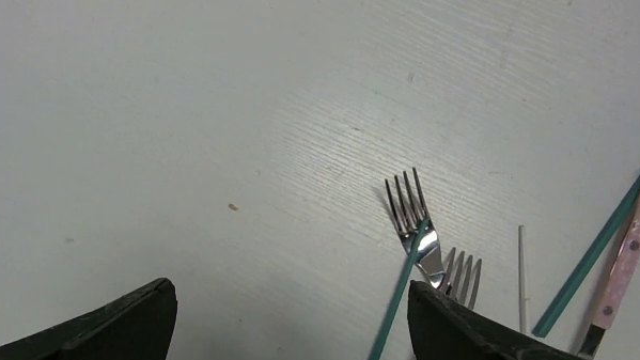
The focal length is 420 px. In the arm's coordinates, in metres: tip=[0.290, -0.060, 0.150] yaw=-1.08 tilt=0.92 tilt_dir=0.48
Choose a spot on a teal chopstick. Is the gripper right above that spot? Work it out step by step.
Teal chopstick: at (373, 359)
Spot straight below the gripper: (296, 274)
Gap right in the image: about 0.053 m
Gap up in the image: about -0.059 m
Image right, in the arm's axes = (cos(yaw), sin(yaw)) = (cos(-1.08), sin(-1.08)) = (0.471, -0.882)
Image up, in the arm's axes = (-sin(yaw), cos(yaw)) = (0.882, 0.471)
Move = gap right * image right + gap up * image up = 0.053 * (0.471, -0.882) + (-0.059) * (0.882, 0.471) = (-0.027, -0.075) m
Target = tip + move = (0.290, -0.060) + (-0.027, -0.075) = (0.263, -0.135) m
Distance to move = sqrt((-0.027)^2 + (-0.075)^2) = 0.080 m
Lined up (within 0.02 m)? 0.080 >= 0.02, so no
